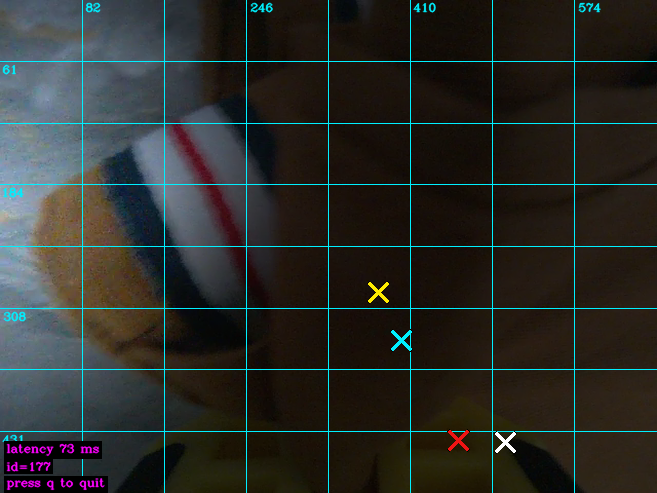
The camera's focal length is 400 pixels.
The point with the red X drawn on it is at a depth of 2.5 inches.
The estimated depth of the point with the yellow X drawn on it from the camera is 2.0 inches.
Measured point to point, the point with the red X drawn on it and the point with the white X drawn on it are 0.3 inches apart.
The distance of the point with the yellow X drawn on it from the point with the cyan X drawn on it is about 0.3 inches.
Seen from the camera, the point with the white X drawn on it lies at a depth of 2.4 inches.
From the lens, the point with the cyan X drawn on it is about 2.1 inches away.
